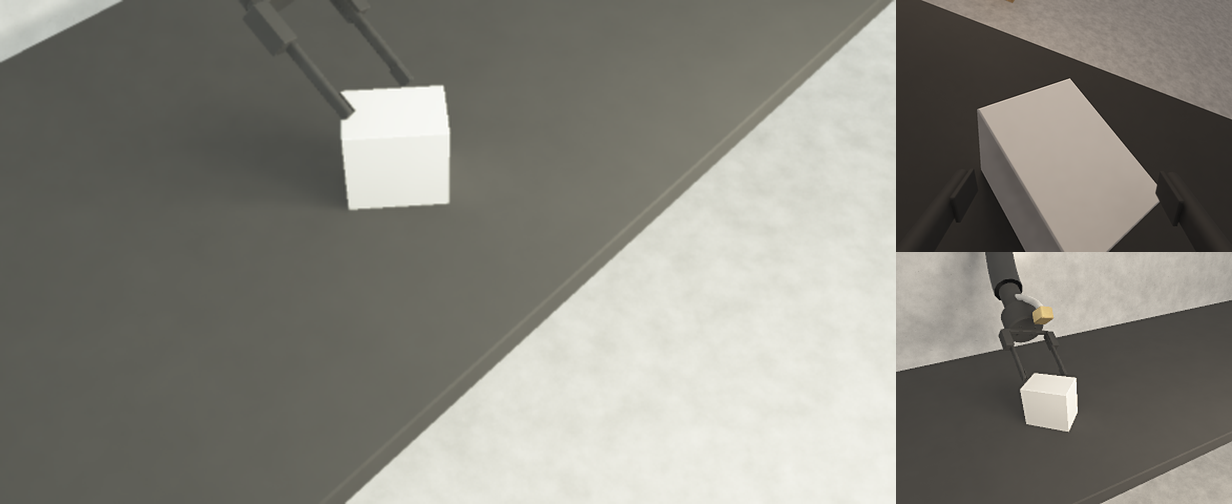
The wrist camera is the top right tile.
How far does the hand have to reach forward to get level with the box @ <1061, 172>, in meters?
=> 0.006 m
